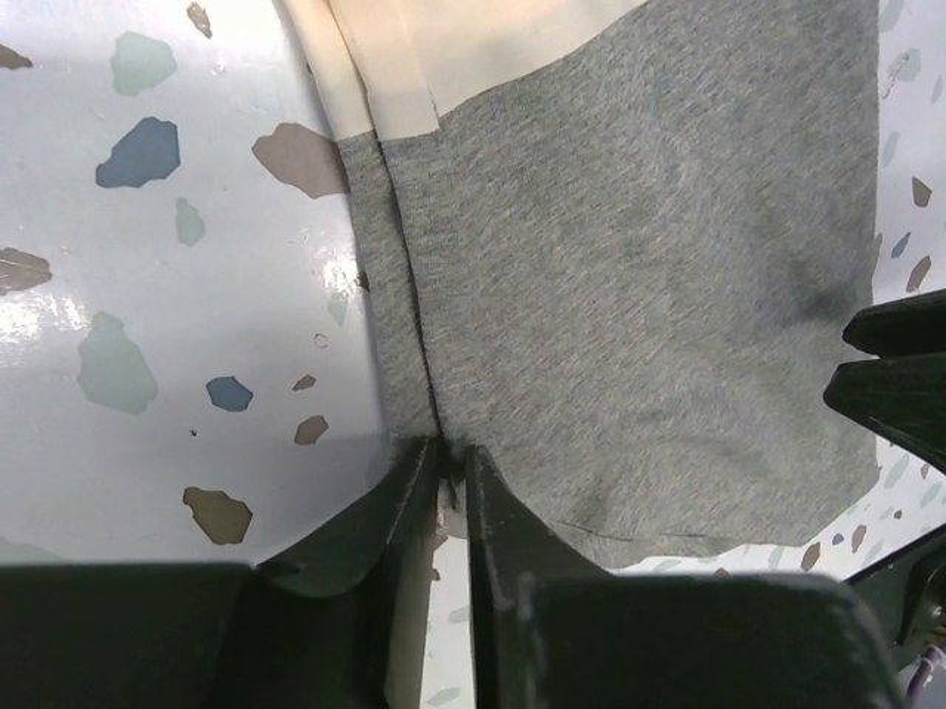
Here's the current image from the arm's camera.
side-to-side offset of the cloth @ column 615, row 244 from fingertips
A. right: 45mm
B. left: 45mm
A
The cloth @ column 615, row 244 — how far ahead of the fingertips along the approach axis?
A. 48mm
B. 75mm
A
